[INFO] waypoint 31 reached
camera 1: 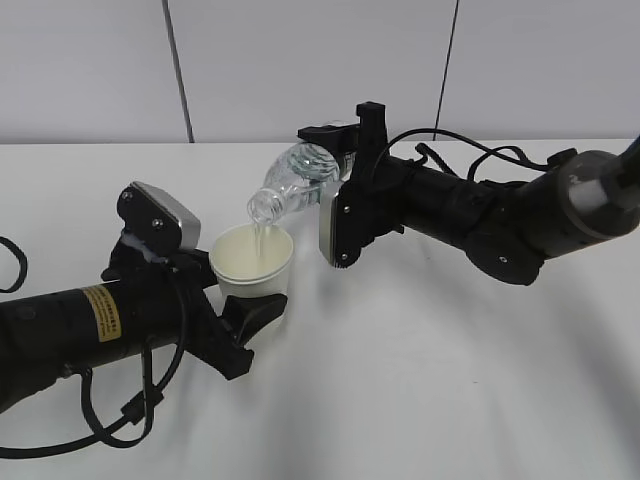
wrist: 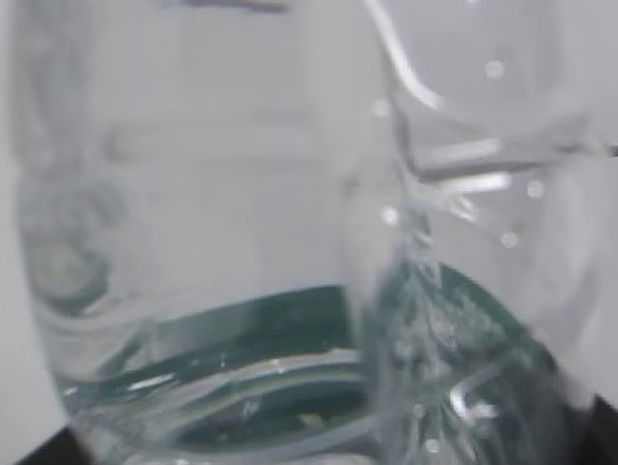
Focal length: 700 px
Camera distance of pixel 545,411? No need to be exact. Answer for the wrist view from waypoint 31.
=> 9 cm.
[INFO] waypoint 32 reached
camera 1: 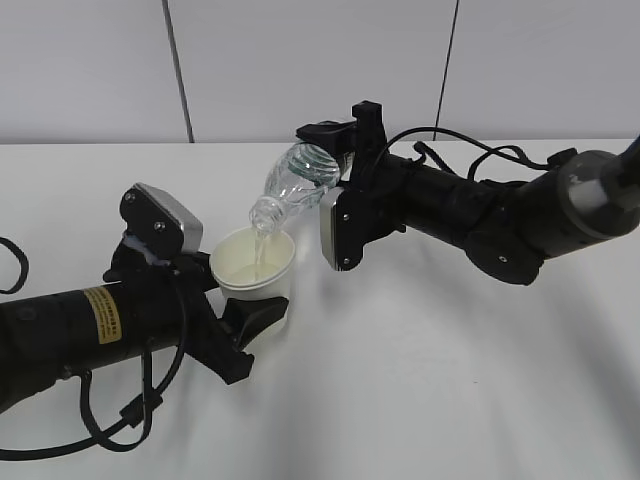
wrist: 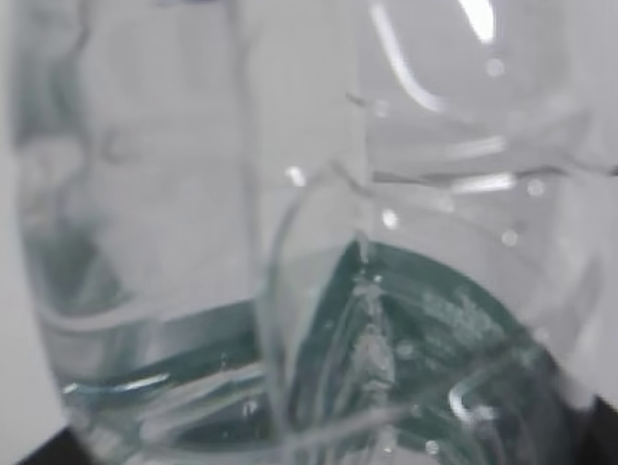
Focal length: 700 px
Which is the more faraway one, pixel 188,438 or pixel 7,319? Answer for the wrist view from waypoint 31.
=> Pixel 7,319, by depth.
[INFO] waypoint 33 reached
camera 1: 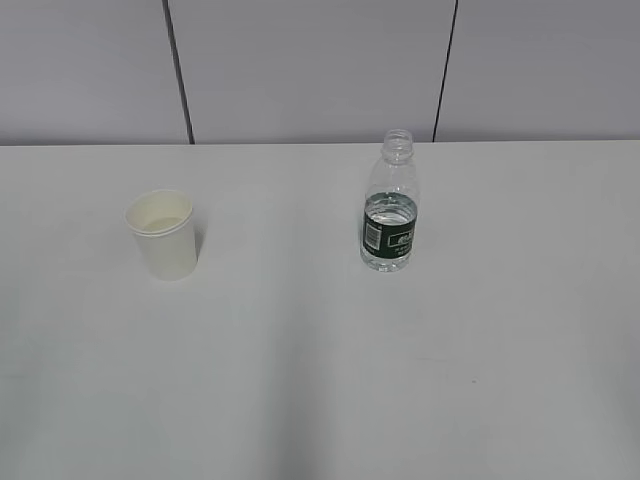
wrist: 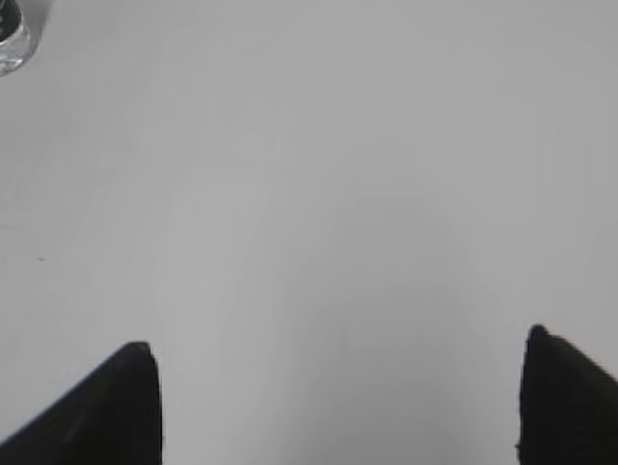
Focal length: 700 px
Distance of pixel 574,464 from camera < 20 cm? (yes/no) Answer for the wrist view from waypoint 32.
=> Yes
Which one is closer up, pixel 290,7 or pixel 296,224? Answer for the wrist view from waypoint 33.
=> Pixel 296,224 is nearer.
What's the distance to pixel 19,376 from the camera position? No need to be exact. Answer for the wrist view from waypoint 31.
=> I'd estimate 28 cm.
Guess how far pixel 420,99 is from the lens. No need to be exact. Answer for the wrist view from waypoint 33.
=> Its depth is about 46 cm.
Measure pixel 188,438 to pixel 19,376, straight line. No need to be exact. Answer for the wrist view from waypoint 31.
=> About 19 cm apart.
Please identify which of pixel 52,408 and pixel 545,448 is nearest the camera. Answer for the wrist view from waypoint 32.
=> That would be pixel 545,448.
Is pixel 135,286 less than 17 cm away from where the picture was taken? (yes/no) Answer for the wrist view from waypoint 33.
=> No
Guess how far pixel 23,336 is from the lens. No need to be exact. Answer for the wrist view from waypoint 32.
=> It's roughly 31 cm from the lens.
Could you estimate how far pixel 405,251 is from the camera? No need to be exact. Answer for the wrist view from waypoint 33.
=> About 39 cm.
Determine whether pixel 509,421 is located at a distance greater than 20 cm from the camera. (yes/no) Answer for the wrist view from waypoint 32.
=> No
